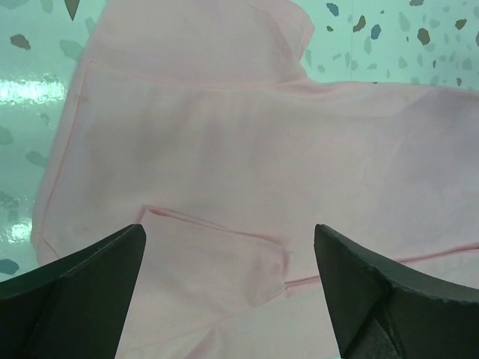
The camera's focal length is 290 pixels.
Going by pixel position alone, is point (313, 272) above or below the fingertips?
below

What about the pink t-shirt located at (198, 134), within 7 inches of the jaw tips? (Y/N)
Y

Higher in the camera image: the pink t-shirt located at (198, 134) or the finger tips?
the pink t-shirt located at (198, 134)

